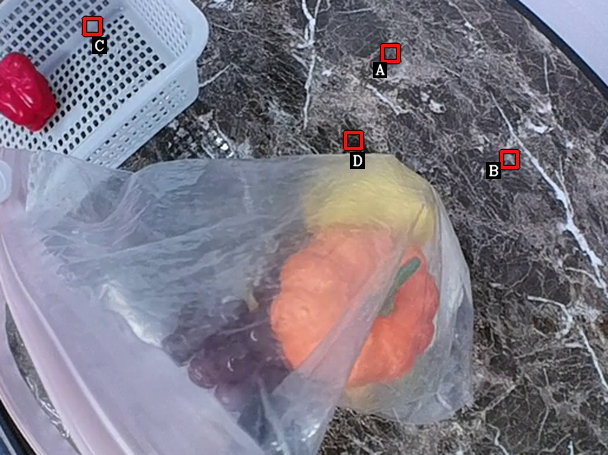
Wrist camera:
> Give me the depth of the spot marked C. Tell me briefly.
It's about 40.2 centimetres away.
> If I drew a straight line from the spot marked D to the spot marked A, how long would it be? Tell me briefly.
I get 10.2 centimetres.
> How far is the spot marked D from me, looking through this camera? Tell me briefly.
Roughly 35.7 centimetres from the viewpoint.
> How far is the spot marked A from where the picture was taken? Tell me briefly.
About 36.8 centimetres from the camera.
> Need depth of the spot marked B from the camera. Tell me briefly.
Its depth is about 34.1 centimetres.
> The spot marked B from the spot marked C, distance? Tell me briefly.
I'd say 48.6 centimetres.
